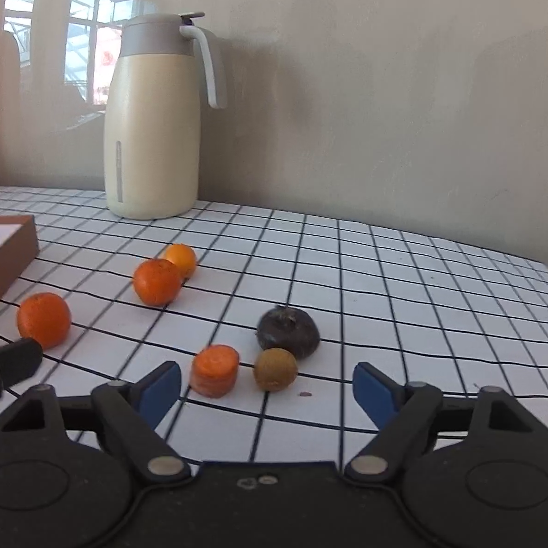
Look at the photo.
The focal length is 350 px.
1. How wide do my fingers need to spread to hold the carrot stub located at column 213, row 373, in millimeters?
approximately 26 millimeters
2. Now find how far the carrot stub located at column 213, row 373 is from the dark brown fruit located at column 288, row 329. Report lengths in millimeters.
approximately 61 millimeters
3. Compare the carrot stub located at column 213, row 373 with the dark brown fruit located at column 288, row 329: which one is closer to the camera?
the carrot stub
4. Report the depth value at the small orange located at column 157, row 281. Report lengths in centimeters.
approximately 25.8 centimeters
